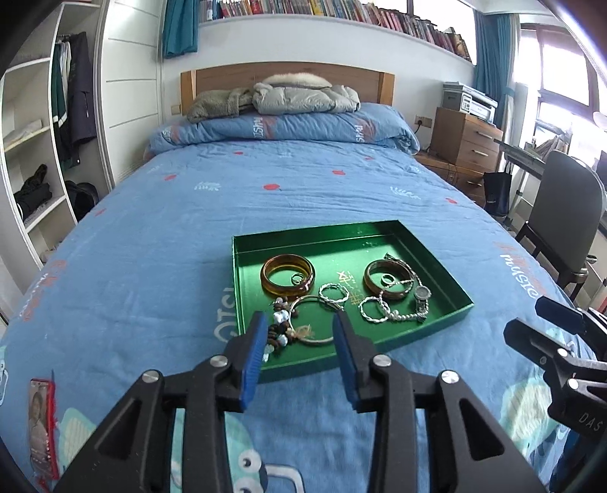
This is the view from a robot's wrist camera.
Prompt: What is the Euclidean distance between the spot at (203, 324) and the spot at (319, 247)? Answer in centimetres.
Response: Going straight from the spot at (203, 324) to the spot at (319, 247) covers 21.6 centimetres.

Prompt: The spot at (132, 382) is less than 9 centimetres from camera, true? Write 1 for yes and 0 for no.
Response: 0

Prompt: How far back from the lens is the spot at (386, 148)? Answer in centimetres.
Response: In this image, the depth of the spot at (386, 148) is roughly 114.6 centimetres.

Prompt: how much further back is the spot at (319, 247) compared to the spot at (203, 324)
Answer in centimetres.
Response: The depth of the spot at (319, 247) exceeds that of the spot at (203, 324) by 12.4 centimetres.

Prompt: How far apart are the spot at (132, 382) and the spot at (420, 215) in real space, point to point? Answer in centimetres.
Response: The estimated distance from the spot at (420, 215) to the spot at (132, 382) is 63.7 centimetres.

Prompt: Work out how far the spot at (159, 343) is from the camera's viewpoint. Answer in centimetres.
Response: By my estimate, the spot at (159, 343) is 22.8 centimetres from the camera.

